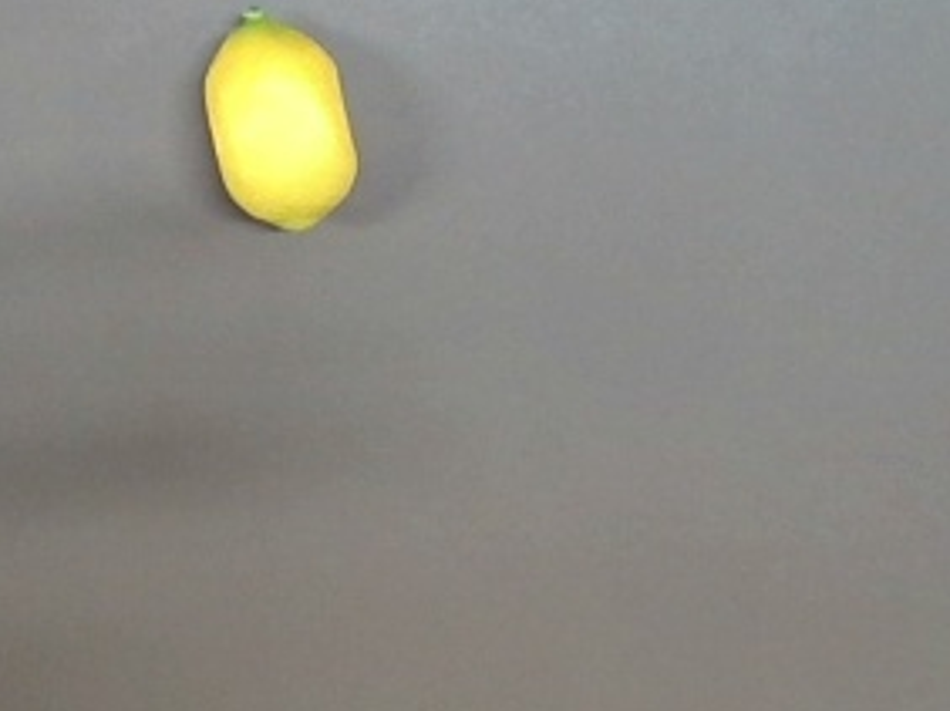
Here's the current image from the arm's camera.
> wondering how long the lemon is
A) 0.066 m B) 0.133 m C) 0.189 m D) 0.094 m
D
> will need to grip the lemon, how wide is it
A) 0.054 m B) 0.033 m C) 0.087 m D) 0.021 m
A
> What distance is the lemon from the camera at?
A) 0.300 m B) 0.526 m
B
